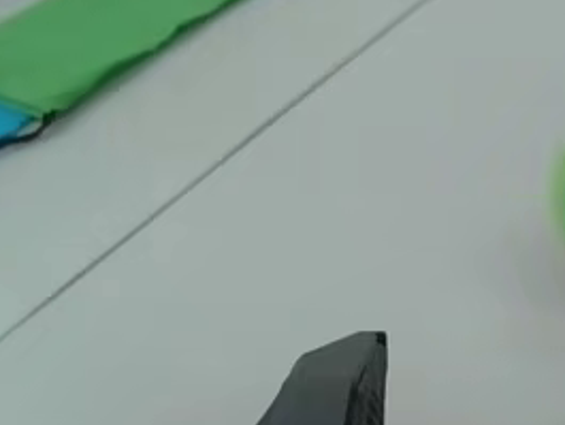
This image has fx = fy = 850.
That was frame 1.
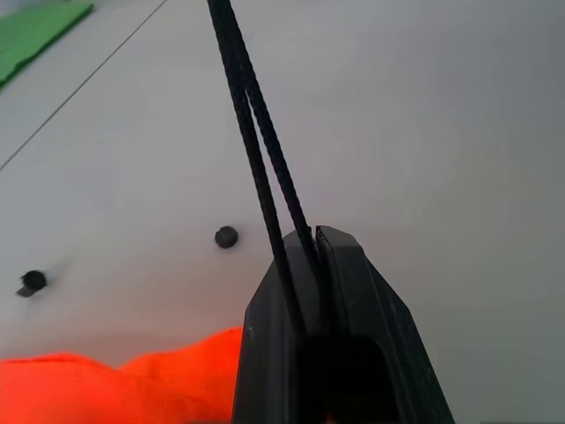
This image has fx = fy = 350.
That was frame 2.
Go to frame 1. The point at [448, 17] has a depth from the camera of 38 centimetres.
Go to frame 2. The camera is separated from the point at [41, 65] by 32 centimetres.
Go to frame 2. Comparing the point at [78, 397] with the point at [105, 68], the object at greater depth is the point at [105, 68].
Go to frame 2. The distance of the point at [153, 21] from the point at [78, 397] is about 30 centimetres.
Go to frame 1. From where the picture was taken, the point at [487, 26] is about 36 centimetres away.
